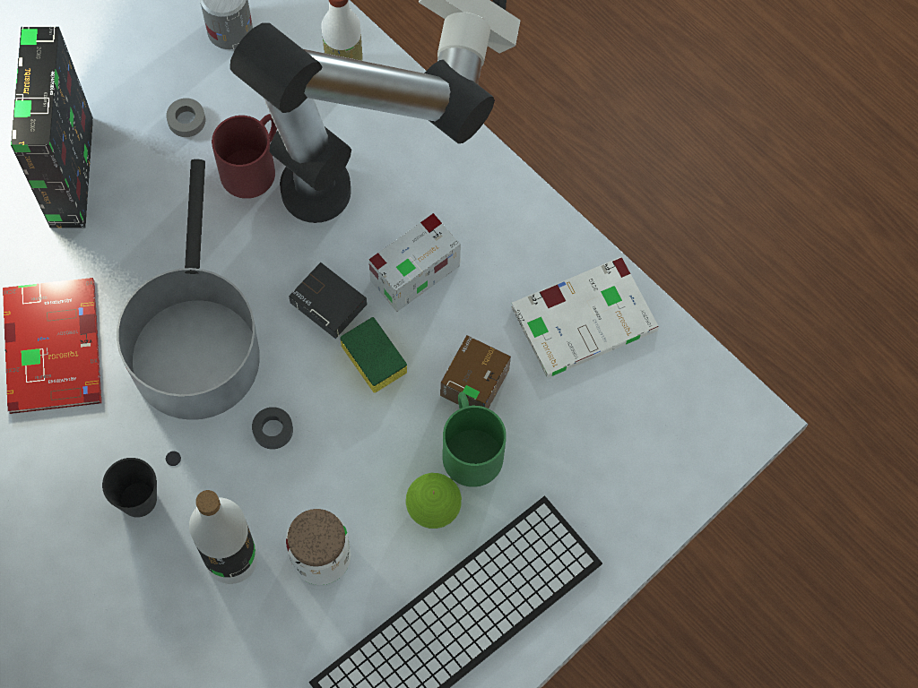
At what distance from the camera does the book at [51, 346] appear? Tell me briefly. Roughly 8.9 feet.
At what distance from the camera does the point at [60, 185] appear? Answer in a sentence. It's about 8.7 feet away.
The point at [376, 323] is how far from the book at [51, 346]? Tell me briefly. Around 1.6 feet, point to point.
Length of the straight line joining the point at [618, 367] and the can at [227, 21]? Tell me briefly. 2.7 feet or so.
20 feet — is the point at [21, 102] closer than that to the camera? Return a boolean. true
